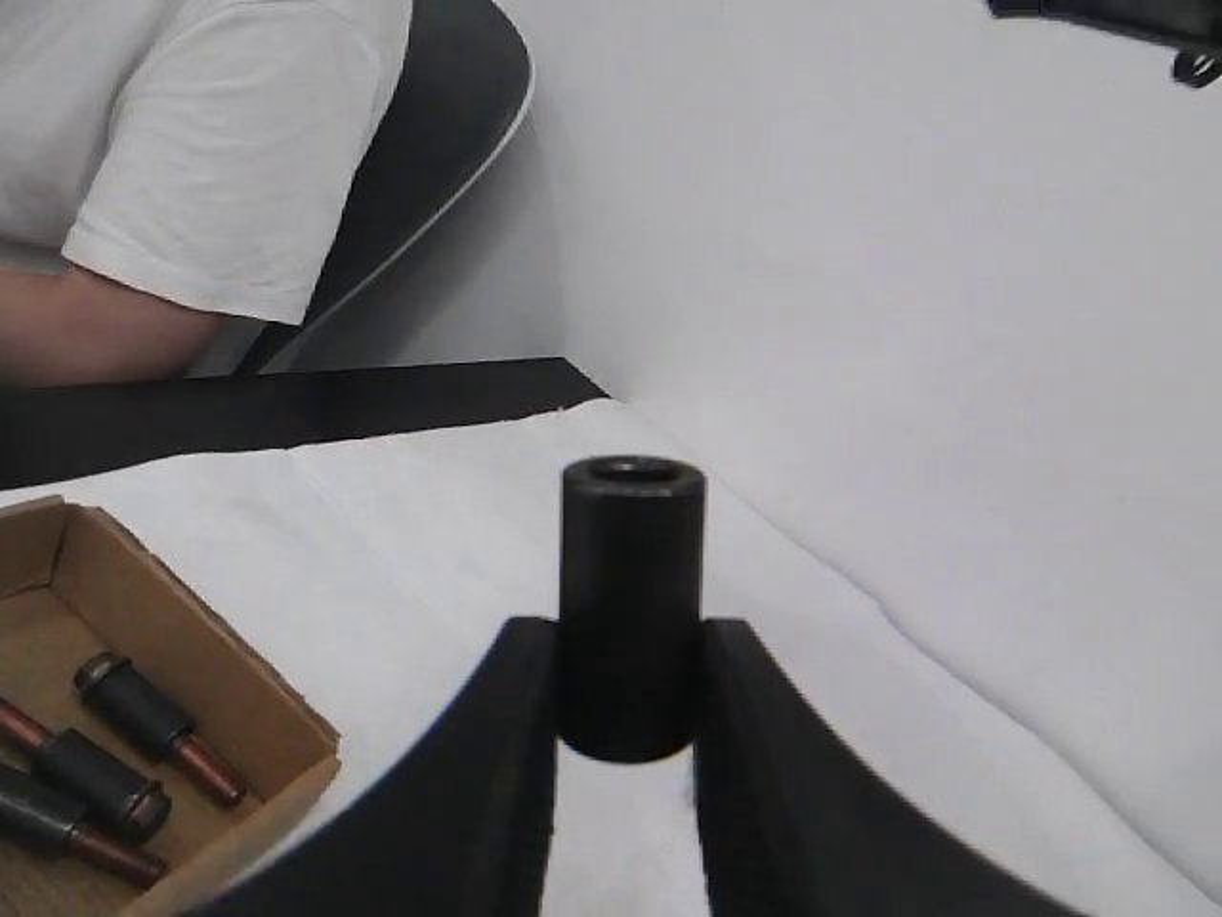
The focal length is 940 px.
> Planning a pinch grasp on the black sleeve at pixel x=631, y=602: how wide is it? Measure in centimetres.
About 1.6 centimetres
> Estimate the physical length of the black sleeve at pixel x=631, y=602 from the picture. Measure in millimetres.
About 36 millimetres
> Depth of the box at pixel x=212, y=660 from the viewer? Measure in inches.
About 13.8 inches
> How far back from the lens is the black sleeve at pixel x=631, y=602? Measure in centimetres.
About 10.7 centimetres
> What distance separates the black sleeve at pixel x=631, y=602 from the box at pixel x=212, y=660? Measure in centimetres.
About 29.3 centimetres
